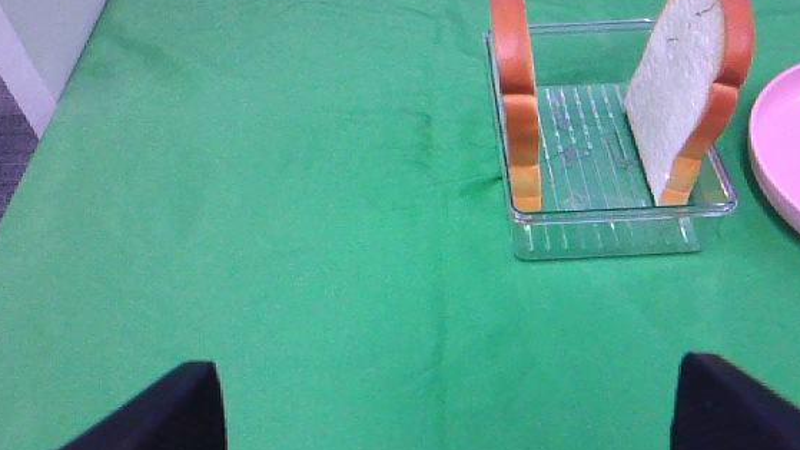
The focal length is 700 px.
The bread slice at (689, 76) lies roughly 14.1 in from the fingertips.
